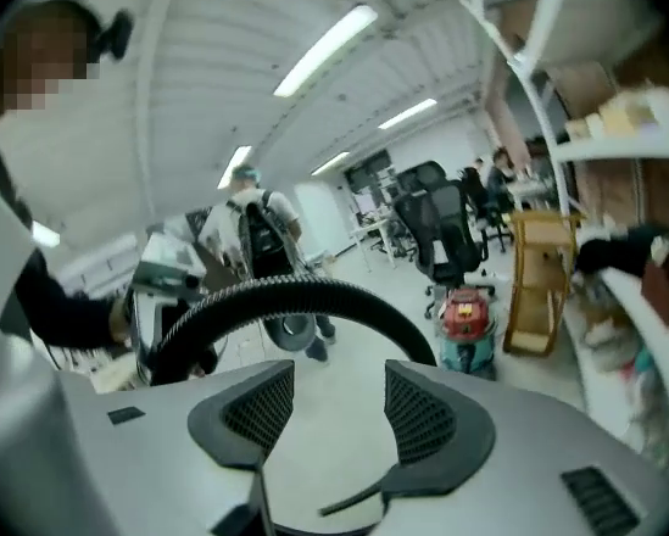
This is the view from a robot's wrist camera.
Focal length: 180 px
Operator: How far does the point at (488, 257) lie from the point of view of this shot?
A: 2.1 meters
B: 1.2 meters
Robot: B
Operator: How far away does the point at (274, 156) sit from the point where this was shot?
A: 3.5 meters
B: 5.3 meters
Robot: A
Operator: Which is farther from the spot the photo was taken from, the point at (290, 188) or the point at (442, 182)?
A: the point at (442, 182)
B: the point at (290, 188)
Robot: B
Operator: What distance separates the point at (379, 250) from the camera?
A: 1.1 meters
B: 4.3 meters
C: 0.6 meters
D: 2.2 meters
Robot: B
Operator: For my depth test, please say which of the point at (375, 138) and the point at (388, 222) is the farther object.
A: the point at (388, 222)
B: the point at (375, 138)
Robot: B
